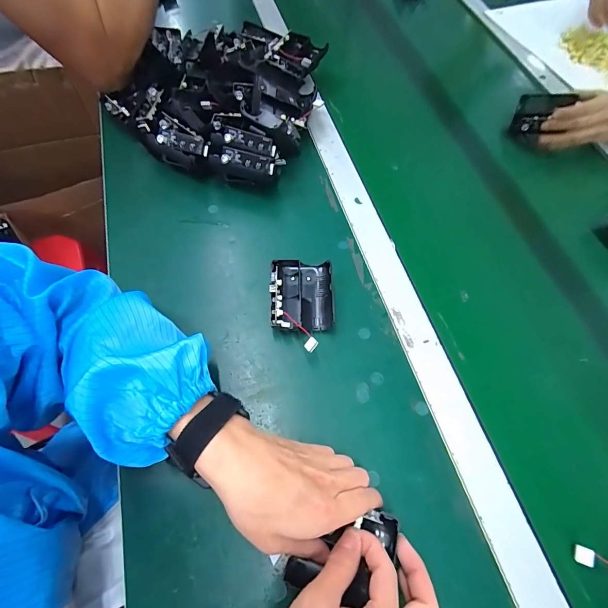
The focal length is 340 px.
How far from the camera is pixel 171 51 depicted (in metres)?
0.506

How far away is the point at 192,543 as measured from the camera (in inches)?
11.36

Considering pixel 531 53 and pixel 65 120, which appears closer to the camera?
pixel 531 53

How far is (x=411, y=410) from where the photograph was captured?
13.67 inches

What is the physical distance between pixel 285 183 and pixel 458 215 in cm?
56.8

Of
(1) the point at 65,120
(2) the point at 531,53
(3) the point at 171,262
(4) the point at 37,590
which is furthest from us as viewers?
(1) the point at 65,120

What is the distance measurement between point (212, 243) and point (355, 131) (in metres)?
0.428

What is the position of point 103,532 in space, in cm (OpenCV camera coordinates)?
(-19.7, 22.5, 33.9)

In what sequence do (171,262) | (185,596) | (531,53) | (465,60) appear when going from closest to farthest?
1. (185,596)
2. (171,262)
3. (531,53)
4. (465,60)

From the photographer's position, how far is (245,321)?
0.381m

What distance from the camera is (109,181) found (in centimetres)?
46.6

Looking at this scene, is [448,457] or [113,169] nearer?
[448,457]

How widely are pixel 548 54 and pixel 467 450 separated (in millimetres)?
970

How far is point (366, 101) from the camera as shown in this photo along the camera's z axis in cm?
70.7

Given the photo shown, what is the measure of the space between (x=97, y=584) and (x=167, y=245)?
349 millimetres

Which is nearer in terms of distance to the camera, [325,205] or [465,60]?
[325,205]

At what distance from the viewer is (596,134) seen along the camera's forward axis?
50.3cm

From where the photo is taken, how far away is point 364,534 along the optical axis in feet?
0.864

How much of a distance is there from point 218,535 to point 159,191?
0.398m

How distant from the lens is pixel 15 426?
0.269 m

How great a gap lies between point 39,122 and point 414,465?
1.257 meters

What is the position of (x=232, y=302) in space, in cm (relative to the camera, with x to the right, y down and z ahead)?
(-8.1, -0.1, 39.0)

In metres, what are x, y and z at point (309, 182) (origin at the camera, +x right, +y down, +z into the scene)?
(0.008, -0.167, 0.475)
